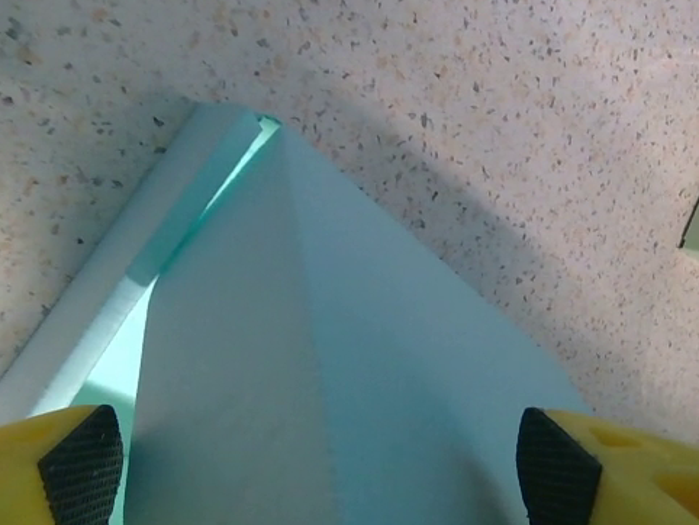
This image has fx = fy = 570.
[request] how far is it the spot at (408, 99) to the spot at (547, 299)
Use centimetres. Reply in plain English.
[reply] The distance of the spot at (408, 99) from the spot at (547, 299) is about 13.5 cm.
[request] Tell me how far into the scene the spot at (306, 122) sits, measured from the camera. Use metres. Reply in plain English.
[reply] Measured from the camera, the spot at (306, 122) is 0.173 m away.
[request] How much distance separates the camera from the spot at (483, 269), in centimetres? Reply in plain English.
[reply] The spot at (483, 269) has a depth from the camera of 24.3 cm.
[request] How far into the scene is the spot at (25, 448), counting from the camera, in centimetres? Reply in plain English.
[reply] The camera is separated from the spot at (25, 448) by 7.2 cm.
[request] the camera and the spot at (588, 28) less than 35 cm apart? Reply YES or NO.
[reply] YES
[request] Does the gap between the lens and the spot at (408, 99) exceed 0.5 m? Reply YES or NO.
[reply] NO
